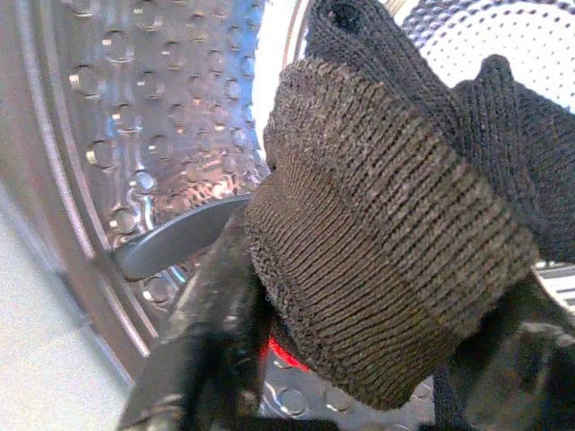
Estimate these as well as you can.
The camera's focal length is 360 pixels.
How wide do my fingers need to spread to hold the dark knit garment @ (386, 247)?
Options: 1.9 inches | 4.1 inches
1.9 inches
